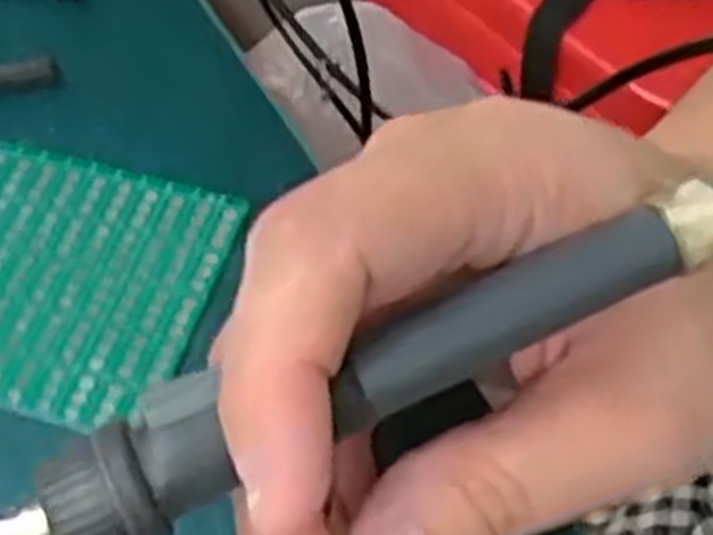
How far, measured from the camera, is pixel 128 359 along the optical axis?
27.5 centimetres

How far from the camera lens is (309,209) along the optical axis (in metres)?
0.176

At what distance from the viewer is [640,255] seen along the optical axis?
0.634 ft

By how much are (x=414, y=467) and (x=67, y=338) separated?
10.8 centimetres

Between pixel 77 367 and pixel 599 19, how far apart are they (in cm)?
51.7

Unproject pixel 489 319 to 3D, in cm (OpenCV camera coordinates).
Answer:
(2.0, 0.8, 19.1)

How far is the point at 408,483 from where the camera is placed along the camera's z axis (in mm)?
203

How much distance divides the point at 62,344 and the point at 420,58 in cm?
47.7

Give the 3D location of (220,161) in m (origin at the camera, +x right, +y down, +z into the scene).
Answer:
(-0.035, -0.027, 0.307)

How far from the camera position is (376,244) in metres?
0.176

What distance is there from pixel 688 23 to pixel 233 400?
603mm

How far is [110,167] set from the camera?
305mm

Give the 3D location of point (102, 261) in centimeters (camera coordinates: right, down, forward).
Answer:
(-6.1, -0.2, 29.1)

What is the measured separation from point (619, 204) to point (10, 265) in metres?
0.156

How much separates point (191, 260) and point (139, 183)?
0.027 metres

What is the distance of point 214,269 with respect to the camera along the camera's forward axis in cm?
28.8

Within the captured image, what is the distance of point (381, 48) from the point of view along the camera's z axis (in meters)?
0.706

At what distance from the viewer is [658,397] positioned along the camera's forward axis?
0.672ft
